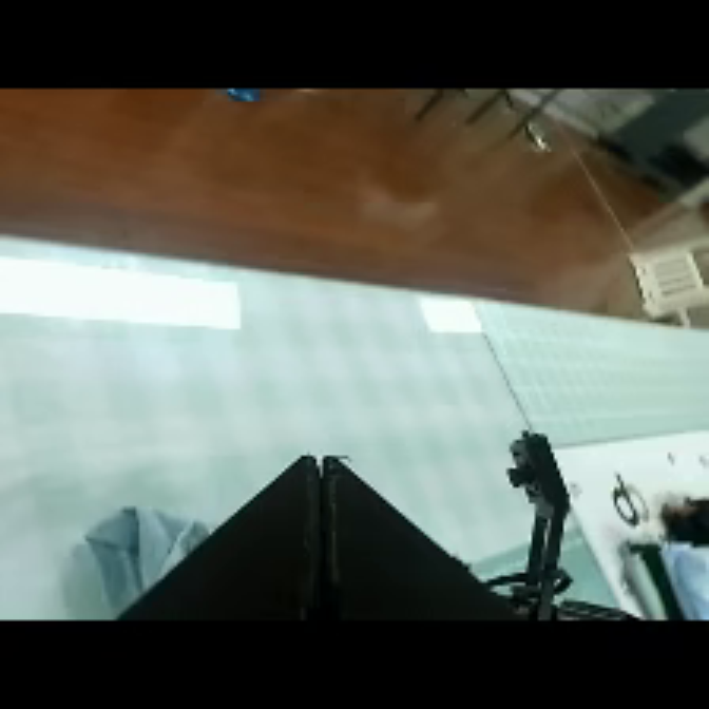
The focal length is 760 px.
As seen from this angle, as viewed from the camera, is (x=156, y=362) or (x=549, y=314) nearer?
(x=156, y=362)

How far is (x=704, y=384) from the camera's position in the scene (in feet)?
5.39

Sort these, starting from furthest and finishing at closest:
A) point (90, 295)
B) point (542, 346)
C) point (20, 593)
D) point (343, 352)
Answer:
point (542, 346) > point (343, 352) > point (90, 295) > point (20, 593)

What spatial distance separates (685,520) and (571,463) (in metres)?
0.27

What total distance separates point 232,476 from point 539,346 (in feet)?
2.25

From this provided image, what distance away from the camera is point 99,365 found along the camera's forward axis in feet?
2.01

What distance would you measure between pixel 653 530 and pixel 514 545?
1.237 feet

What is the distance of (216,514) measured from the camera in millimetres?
616

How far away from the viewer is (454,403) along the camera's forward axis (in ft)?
3.07

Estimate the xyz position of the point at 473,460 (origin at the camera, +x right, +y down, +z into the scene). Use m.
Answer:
(0.170, 0.111, 0.902)

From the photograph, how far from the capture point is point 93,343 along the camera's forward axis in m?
0.62

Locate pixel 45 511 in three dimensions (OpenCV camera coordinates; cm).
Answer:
(-19.5, 9.9, 52.2)

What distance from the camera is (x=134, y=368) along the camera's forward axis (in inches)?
24.98

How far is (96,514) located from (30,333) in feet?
0.49

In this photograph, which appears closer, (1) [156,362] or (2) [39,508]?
(2) [39,508]

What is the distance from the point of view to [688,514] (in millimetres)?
1189

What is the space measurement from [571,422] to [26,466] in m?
0.82

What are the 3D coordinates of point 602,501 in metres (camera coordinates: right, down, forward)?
(0.383, 0.190, 1.066)

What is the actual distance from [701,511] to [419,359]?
0.58 metres

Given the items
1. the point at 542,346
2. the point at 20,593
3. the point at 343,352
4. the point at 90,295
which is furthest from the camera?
the point at 542,346

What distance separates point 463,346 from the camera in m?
1.02

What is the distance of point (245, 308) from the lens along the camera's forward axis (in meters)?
0.77

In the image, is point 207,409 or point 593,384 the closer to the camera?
point 207,409
